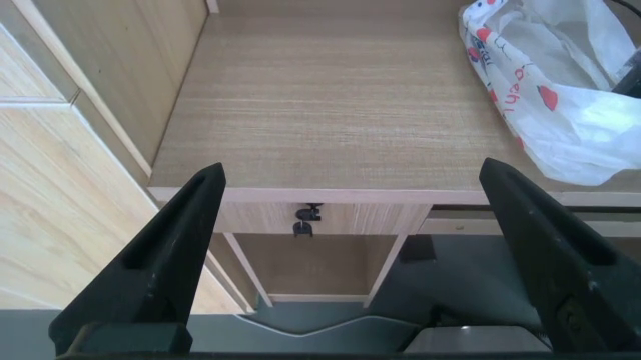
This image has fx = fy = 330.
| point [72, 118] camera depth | 26.1 centimetres. |
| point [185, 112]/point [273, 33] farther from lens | Point [273, 33]. |
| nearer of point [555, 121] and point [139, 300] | Point [139, 300]. |
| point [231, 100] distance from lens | 40.1 centimetres. |
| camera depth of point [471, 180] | 34.8 centimetres. |
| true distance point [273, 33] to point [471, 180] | 34.1 centimetres. |
